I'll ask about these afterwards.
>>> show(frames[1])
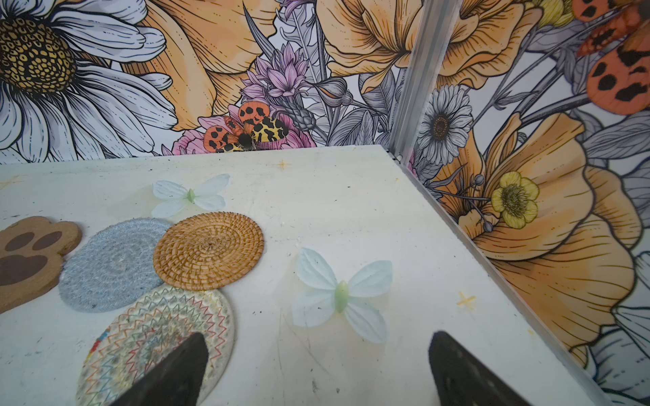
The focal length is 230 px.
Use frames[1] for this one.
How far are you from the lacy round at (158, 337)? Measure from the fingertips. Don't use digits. Sixteen centimetres
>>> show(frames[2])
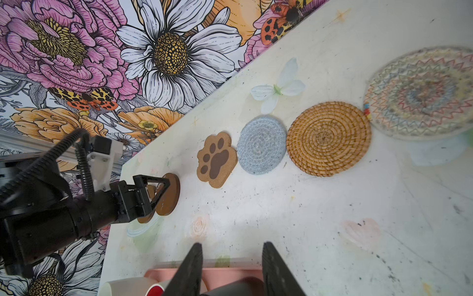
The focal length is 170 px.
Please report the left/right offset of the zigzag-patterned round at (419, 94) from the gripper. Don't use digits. Twenty-two centimetres to the right
